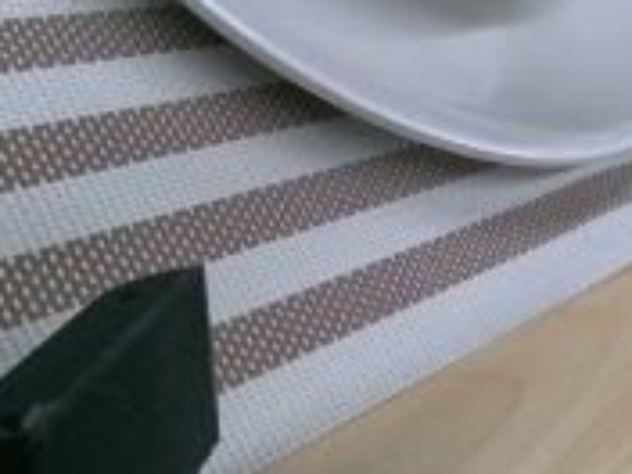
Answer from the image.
Can you tell me which is farther away, the spot at <558, 296> or the spot at <44, 202>? the spot at <558, 296>
Is the spot at <382, 386> nearer to the point the photo was taken from than the spot at <307, 95>? yes
What's the depth to the spot at <235, 253> (centimeters)? 15.1 centimetres
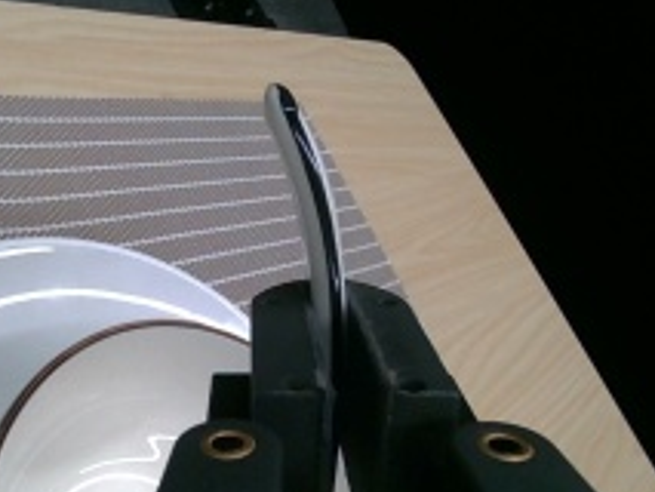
Can you tell me which is farther away, the spot at <293, 41> or the spot at <4, 226>? the spot at <293, 41>
Is the spot at <542, 404> nearer to the point the photo was taken from than the spot at <66, 333>? no
What's the depth to the spot at <444, 342> (centimeters)? 39.2 centimetres
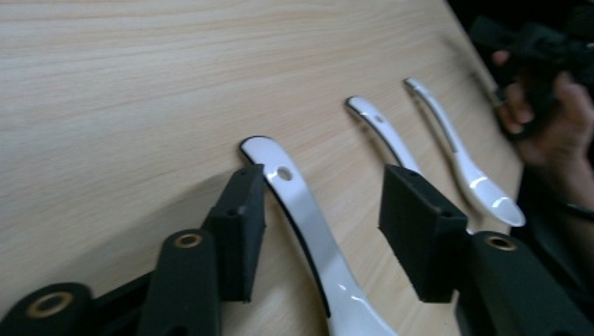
Can you tell me which is farther away, the spot at <324, 317> or the spot at <440, 254>? the spot at <324, 317>
Is the spot at <474, 167> nearer to the point the photo was taken from than the spot at <443, 228>? no
What's the depth to the spot at <300, 261> (centimeters)? 11.5 centimetres
